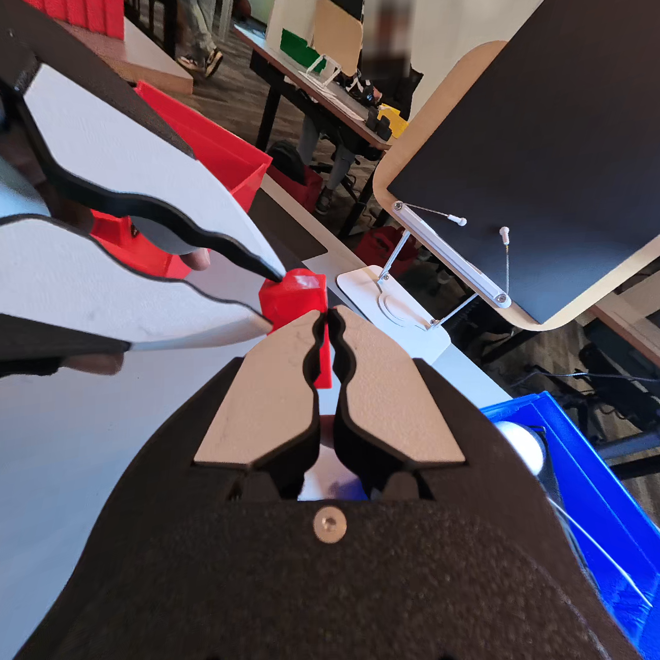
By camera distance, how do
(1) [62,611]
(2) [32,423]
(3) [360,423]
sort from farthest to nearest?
(2) [32,423] → (3) [360,423] → (1) [62,611]

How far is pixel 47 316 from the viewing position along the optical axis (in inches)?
2.89

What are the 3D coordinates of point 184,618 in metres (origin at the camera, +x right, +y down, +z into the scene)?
(-0.021, 0.041, 0.040)

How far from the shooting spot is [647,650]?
8.97 inches

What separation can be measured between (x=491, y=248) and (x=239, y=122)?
3249mm

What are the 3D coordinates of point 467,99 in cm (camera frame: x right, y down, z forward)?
(18.2, -30.6, 36.8)

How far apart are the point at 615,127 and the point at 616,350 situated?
1.50 m

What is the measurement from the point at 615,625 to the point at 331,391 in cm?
31.2

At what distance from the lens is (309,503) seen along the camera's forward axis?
0.171 feet

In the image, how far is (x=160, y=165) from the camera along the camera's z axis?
0.303 feet

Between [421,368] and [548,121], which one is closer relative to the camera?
[421,368]

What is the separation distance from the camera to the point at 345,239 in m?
2.19

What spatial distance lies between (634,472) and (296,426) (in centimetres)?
261.1

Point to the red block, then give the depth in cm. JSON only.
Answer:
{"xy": [298, 298], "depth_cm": 13.0}

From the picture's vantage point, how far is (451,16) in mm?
3247

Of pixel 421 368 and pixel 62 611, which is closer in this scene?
pixel 62 611

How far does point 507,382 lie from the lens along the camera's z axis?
77.12 inches

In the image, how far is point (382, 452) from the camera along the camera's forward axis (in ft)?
0.21
